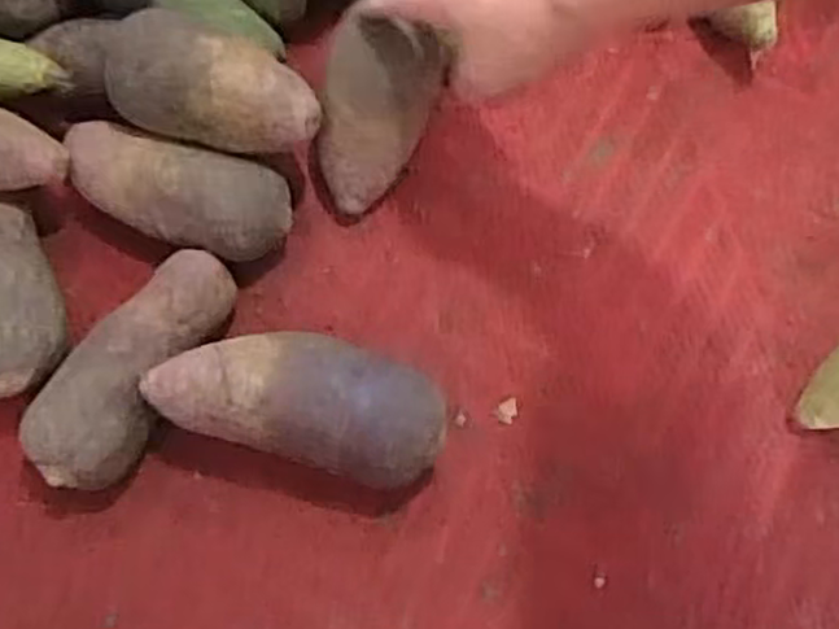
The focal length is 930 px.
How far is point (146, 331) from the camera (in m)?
0.548
